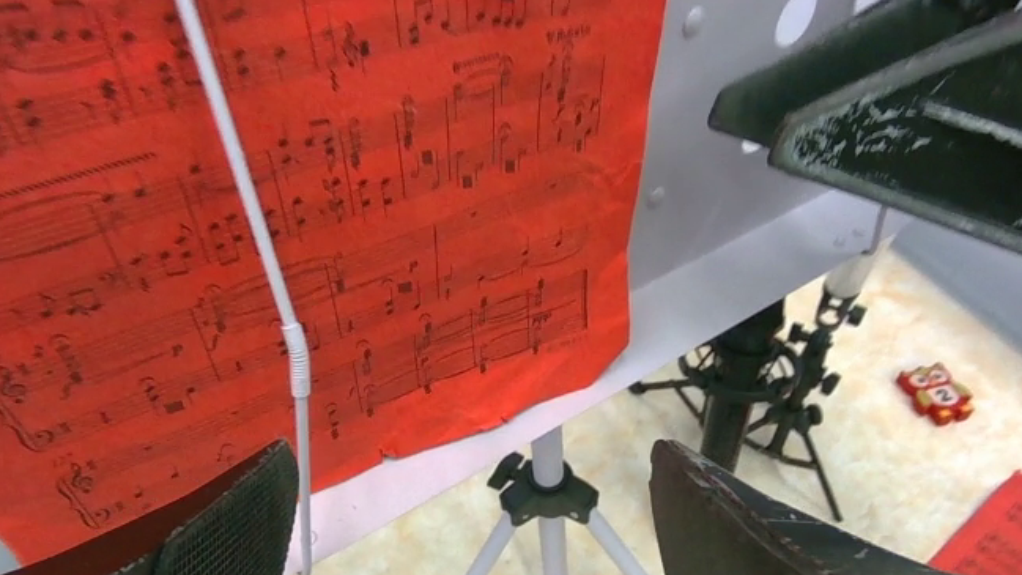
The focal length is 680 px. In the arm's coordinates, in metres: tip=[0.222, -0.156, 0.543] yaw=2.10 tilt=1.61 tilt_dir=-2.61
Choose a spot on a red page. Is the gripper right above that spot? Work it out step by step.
Red page: pixel (38, 317)
Where the gripper would land: below the picture
Error right in the picture ≈ -0.092 m
Error up in the picture ≈ 0.021 m
Picture right, in the arm's axes = (cos(yaw), sin(yaw)) = (cos(2.10), sin(2.10)) = (-0.505, 0.863)
Picture up, in the arm's axes = (-sin(yaw), cos(yaw)) = (-0.863, -0.505)
Move = error right × picture right + error up × picture up = -0.092 × (-0.505, 0.863) + 0.021 × (-0.863, -0.505) = (0.028, -0.090) m
Goal = tip + move = (0.222, -0.156) + (0.028, -0.090) = (0.250, -0.246) m
Distance to move = √(0.028² + (-0.090)²) = 0.094 m
Lined up (within 0.02 m)? 0.094 ≥ 0.02, so no
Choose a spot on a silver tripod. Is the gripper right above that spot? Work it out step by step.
Silver tripod: pixel (548, 495)
Where the gripper would land: below the picture
Error right in the picture ≈ 0.019 m
Error up in the picture ≈ 0.146 m
Picture right, in the arm's axes = (cos(yaw), sin(yaw)) = (cos(2.10), sin(2.10)) = (-0.505, 0.863)
Picture up, in the arm's axes = (-sin(yaw), cos(yaw)) = (-0.863, -0.505)
Move = error right × picture right + error up × picture up = 0.019 × (-0.505, 0.863) + 0.146 × (-0.863, -0.505) = (-0.136, -0.057) m
Goal = tip + move = (0.222, -0.156) + (-0.136, -0.057) = (0.086, -0.213) m
Distance to move = √((-0.136)² + (-0.057)²) = 0.147 m
Lined up (within 0.02 m)? 0.147 ≥ 0.02, so no
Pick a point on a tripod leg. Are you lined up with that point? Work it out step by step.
Tripod leg: pixel (503, 533)
Where the gripper would land: below the picture
Error right in the picture ≈ -0.012 m
Error up in the picture ≈ 0.139 m
Picture right, in the arm's axes = (cos(yaw), sin(yaw)) = (cos(2.10), sin(2.10)) = (-0.505, 0.863)
Picture up, in the arm's axes = (-sin(yaw), cos(yaw)) = (-0.863, -0.505)
Move = error right × picture right + error up × picture up = -0.012 × (-0.505, 0.863) + 0.139 × (-0.863, -0.505) = (-0.114, -0.081) m
Goal = tip + move = (0.222, -0.156) + (-0.114, -0.081) = (0.108, -0.237) m
Distance to move = √((-0.114)² + (-0.081)²) = 0.140 m
Lined up (within 0.02 m)? 0.140 ≥ 0.02, so no
